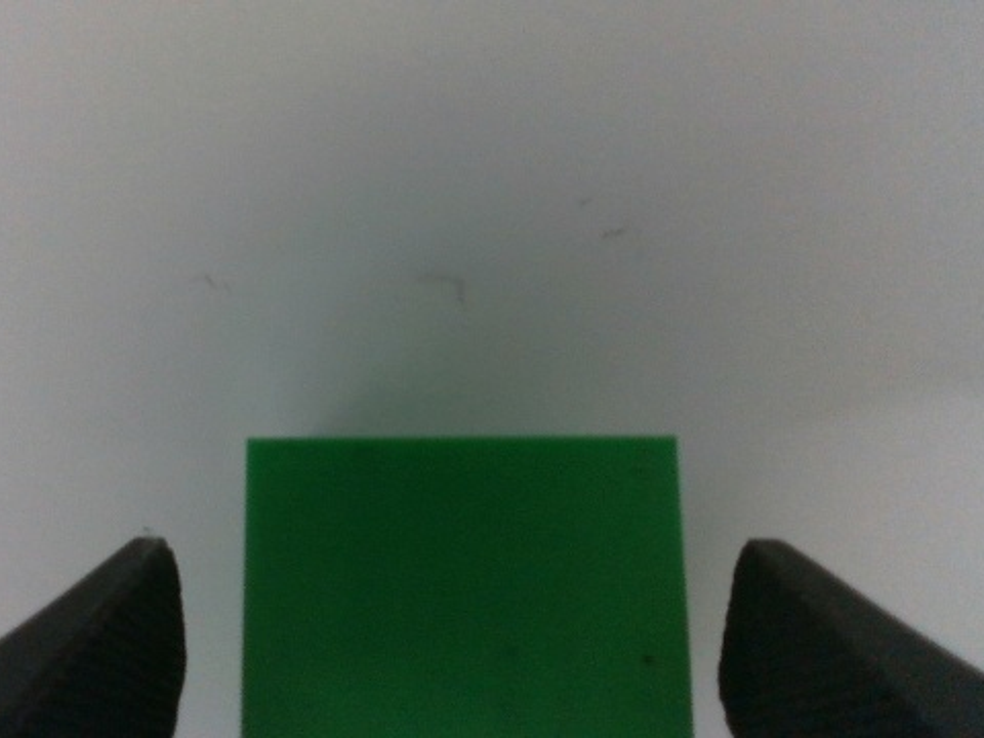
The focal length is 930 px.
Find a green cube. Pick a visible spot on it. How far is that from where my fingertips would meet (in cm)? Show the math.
Where the fingertips would meet: pixel (453, 614), depth ≈ 11.9 cm
Green cube: pixel (468, 570), depth ≈ 11.7 cm
Forward = object depth - fingertip depth = 11.7 - 11.9 = -0.2 cm
Right of the fingertips ≈ 0.2 cm
Down from the fingertips ≈ -0.6 cm
Distance = √(forward² + right² + down²) = √((-0.2)² + 0.2² + (-0.6)²) = 0.7 cm
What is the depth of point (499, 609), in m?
0.116
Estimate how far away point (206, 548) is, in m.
0.167
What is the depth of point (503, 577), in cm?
11.7
